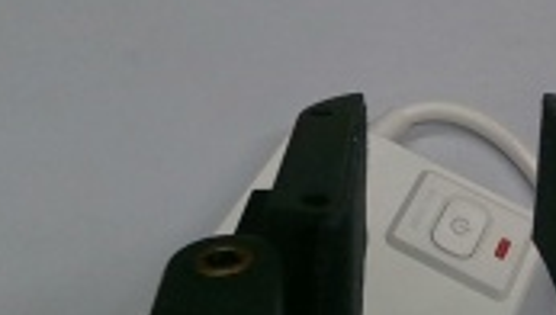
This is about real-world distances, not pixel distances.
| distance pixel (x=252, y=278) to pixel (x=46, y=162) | 7.3 inches. |
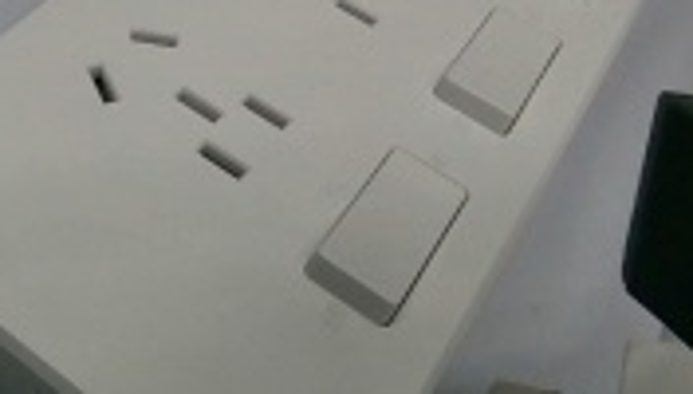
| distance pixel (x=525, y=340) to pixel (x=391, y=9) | 2.5 inches. |
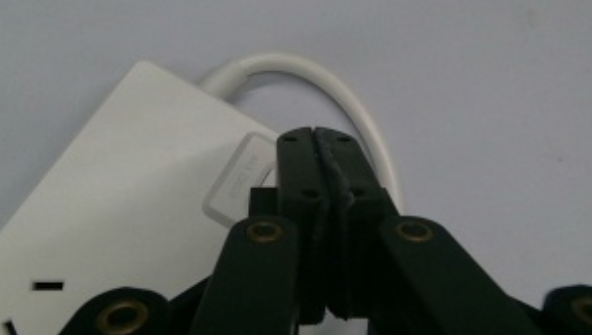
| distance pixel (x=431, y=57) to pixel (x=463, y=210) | 2.5 inches. |
